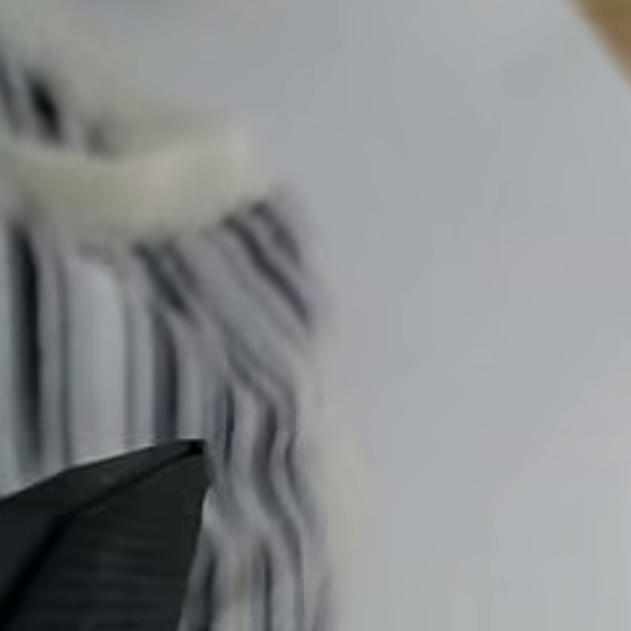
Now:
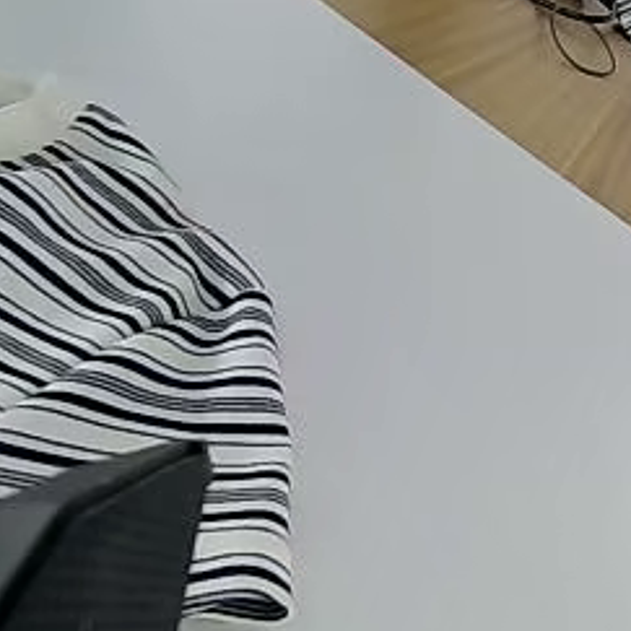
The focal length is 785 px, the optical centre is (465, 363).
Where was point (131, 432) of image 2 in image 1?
out of view
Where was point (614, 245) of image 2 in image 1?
out of view
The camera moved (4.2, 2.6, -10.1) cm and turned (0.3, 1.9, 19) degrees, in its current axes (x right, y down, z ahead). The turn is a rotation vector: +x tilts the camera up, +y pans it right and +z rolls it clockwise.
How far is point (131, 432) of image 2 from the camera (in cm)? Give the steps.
Same point in image 1: out of view, so can't triangulate
Depth: about 20.4 cm
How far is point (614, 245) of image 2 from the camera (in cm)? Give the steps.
Same point in image 1: out of view, so can't triangulate
Depth: about 44.7 cm
